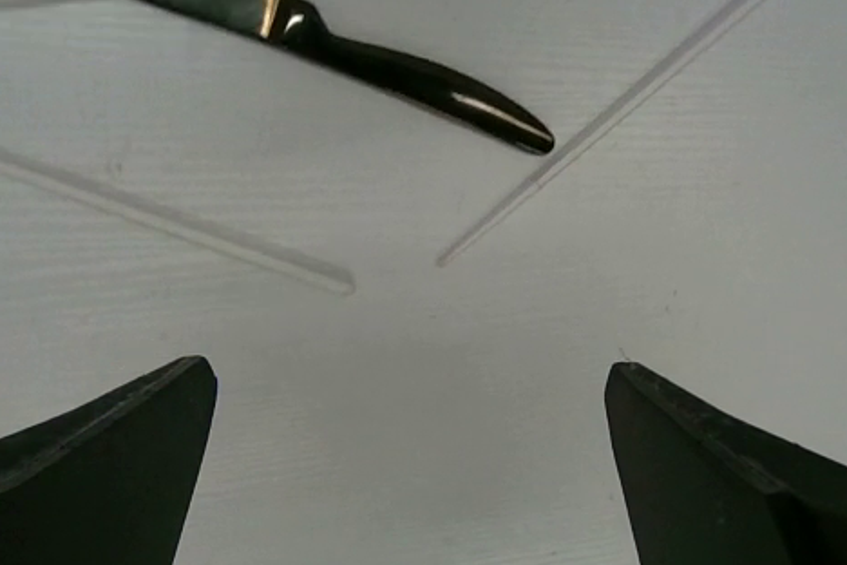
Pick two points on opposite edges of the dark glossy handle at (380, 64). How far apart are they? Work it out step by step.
Physical span ≈ 11.2 cm
Endpoints: (277, 17), (552, 143)
Span in the image = sqrt((552 - 277)^2 + (143 - 17)^2) = 302 px
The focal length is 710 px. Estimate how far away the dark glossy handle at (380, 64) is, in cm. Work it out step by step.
Distance = focal length * physical span / span in the image = 710 * 11.2 / 302 = 26.3 cm
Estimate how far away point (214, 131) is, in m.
0.251
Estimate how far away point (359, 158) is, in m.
0.265
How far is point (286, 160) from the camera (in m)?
0.259
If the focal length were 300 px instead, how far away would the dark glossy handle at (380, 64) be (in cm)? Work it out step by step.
Distance = focal length * physical span / span in the image = 300 * 11.2 / 302 = 11.1 cm
